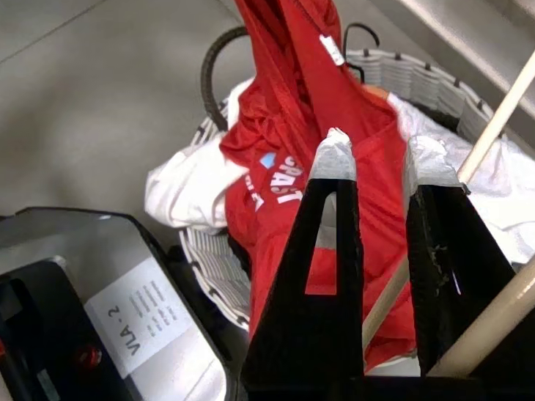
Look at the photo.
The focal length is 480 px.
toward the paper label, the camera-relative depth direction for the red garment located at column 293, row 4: farther
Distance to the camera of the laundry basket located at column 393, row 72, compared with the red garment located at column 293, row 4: farther.
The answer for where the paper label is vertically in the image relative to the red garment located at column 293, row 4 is down.
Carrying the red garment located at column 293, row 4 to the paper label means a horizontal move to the left in the frame.
